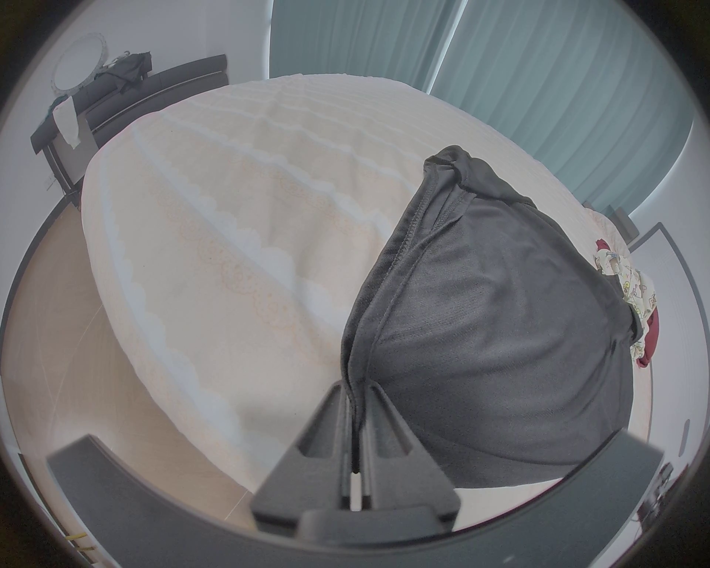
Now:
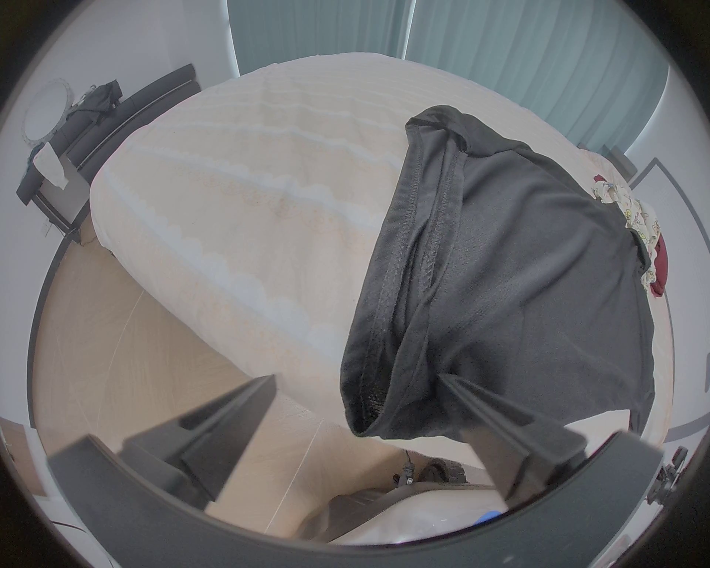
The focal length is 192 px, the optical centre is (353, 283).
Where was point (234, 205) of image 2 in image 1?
[187, 255]
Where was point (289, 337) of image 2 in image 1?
[219, 433]
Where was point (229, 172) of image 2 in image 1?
[195, 206]
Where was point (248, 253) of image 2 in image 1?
[188, 328]
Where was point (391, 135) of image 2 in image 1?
[389, 184]
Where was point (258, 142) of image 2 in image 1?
[238, 170]
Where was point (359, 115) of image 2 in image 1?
[361, 152]
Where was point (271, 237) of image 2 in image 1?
[214, 313]
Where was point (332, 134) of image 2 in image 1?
[322, 174]
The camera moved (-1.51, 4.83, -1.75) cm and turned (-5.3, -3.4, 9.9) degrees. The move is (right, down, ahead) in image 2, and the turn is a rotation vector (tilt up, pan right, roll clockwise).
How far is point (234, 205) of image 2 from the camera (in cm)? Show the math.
Same point in image 1: (187, 255)
Lens distortion: too large to triangulate
Depth by eye ~ 12.0 cm
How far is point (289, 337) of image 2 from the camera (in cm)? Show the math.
Same point in image 1: (219, 433)
Lens distortion: too large to triangulate
Depth by eye ~ 9.3 cm
